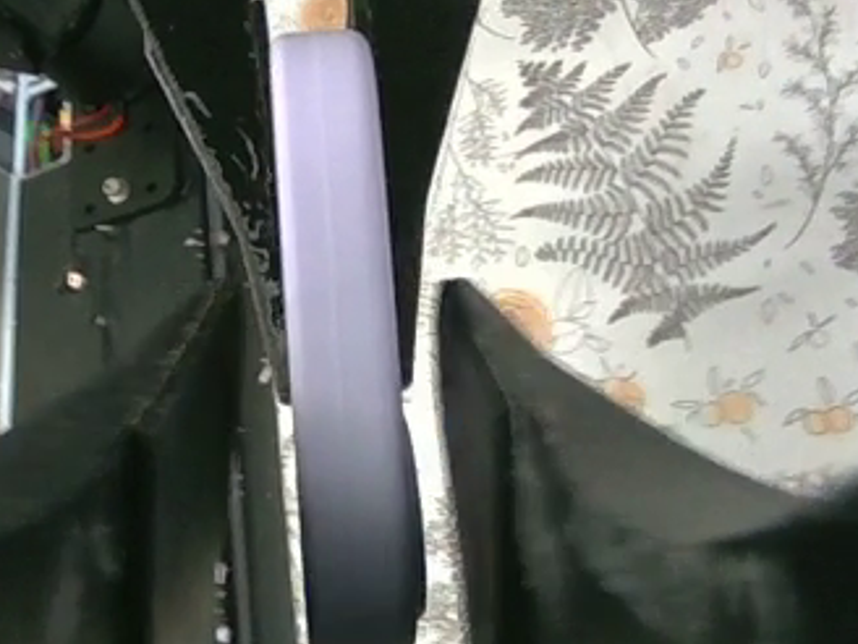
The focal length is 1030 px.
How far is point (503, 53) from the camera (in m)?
0.513
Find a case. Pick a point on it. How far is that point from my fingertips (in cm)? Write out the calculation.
Where the fingertips would meet: pixel (330, 307), depth ≈ 14.9 cm
Case: pixel (346, 344), depth ≈ 11.2 cm
Ahead = object depth − fingertip depth = 11.2 − 14.9 = -3.7 cm
Right of the fingertips ≈ 0.2 cm
Down from the fingertips ≈ -0.1 cm
Distance = √(ahead² + right² + down²) = √((-3.7)² + 0.2² + (-0.1)²) = 3.7 cm
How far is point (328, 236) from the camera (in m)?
0.116
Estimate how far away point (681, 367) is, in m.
0.413
